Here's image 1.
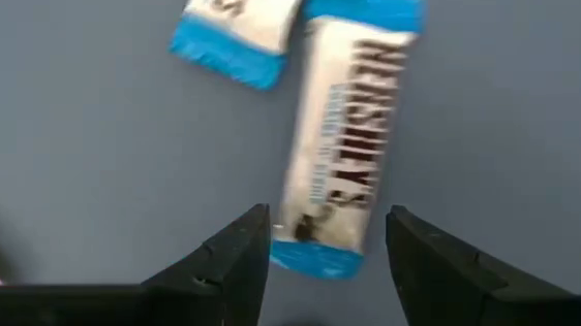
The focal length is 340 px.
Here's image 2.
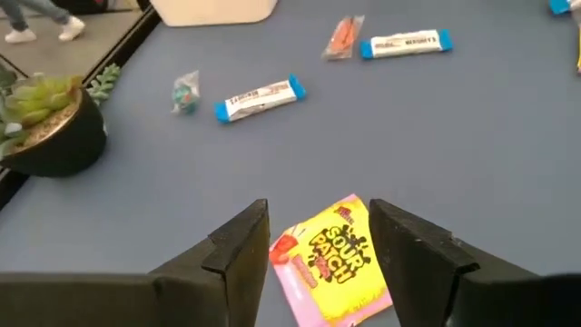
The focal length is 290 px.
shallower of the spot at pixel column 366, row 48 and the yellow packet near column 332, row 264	yellow packet near column 332, row 264
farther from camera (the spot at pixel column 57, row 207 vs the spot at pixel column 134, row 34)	spot at pixel column 134, row 34
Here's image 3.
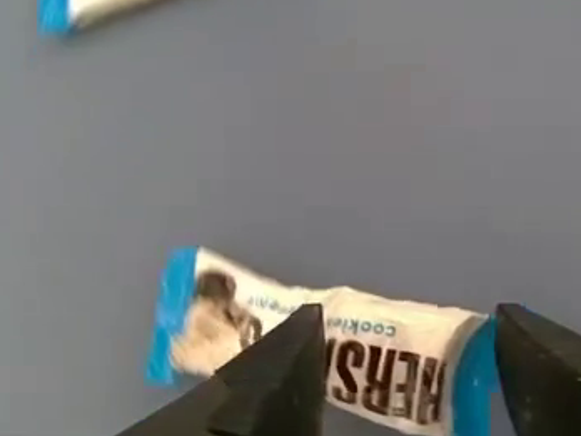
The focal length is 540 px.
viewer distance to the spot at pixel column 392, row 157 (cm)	14.1
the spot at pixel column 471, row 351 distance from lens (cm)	9.9
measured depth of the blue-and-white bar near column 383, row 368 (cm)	10.3
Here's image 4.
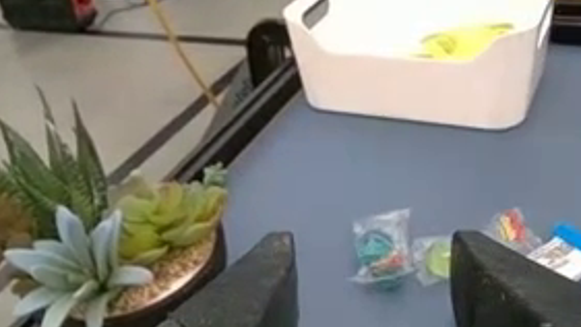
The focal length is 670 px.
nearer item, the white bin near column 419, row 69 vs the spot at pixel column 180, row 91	white bin near column 419, row 69
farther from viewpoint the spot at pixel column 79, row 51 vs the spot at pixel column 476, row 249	spot at pixel column 79, row 51
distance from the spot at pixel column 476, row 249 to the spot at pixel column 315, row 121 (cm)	44.4
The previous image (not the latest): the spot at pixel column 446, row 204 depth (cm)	13.1
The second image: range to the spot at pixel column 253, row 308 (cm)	8.3
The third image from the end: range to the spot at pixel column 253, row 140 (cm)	28.2
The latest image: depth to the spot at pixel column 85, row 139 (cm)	35.1
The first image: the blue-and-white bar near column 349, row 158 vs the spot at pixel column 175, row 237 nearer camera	blue-and-white bar near column 349, row 158
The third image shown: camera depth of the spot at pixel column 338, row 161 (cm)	14.6
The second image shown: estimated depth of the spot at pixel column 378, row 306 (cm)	17.8
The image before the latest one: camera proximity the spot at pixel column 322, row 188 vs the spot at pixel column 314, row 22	spot at pixel column 322, row 188
